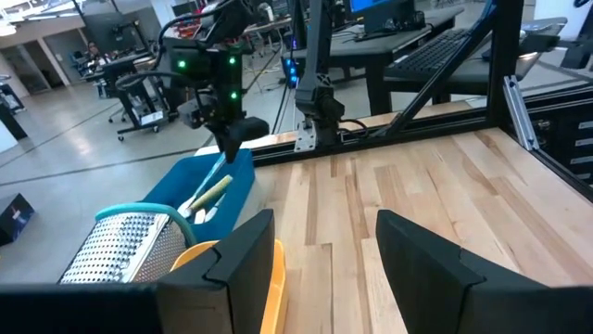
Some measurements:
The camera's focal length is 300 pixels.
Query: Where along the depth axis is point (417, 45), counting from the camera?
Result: 36.6 in.
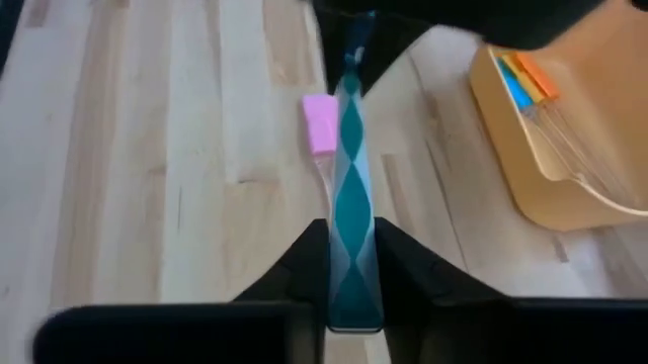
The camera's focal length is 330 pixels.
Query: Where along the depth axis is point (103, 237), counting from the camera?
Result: 9.4 in.
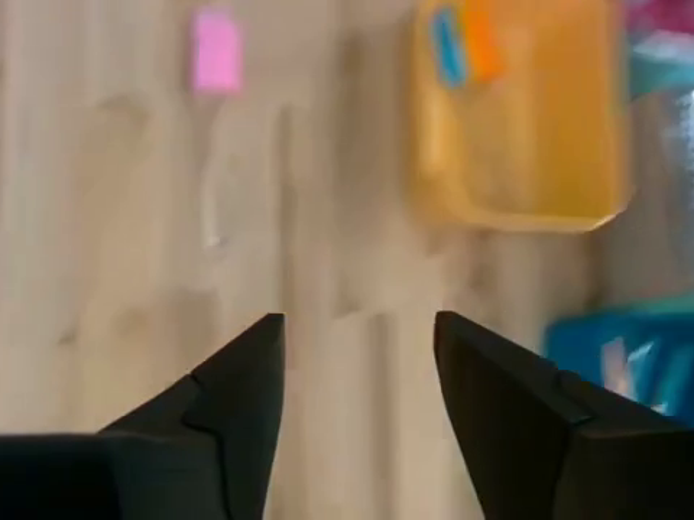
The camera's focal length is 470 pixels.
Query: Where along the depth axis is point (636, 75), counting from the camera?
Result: 15.3 in.
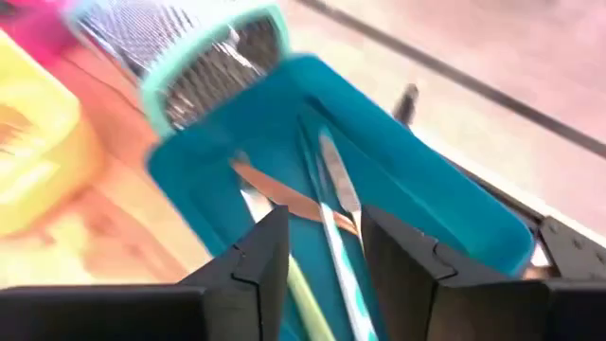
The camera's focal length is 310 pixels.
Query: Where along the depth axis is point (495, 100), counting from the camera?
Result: 51.8 in.
